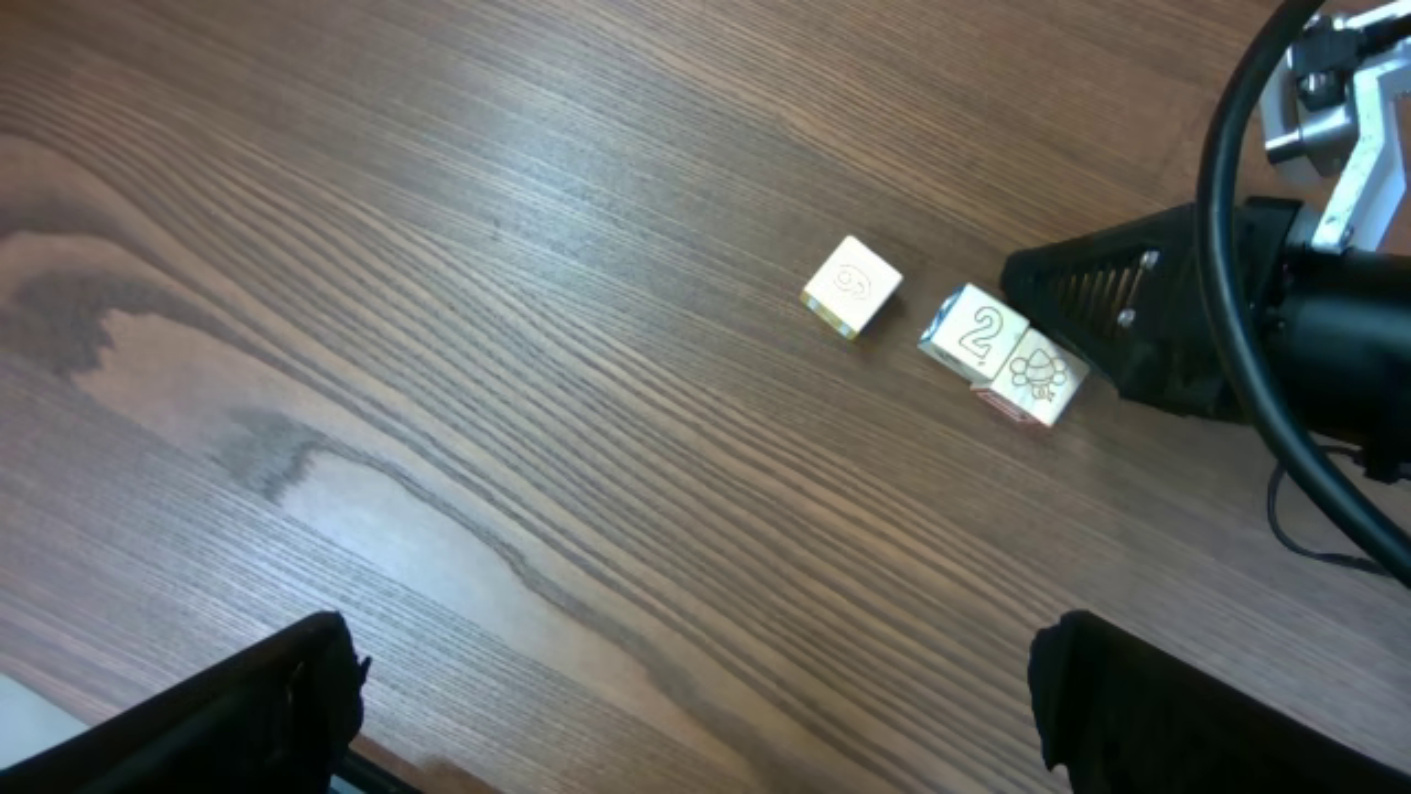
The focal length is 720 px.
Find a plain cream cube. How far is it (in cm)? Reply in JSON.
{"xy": [1030, 393], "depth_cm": 29.0}
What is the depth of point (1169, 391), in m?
0.213
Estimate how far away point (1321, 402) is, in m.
0.205
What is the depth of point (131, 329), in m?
0.352
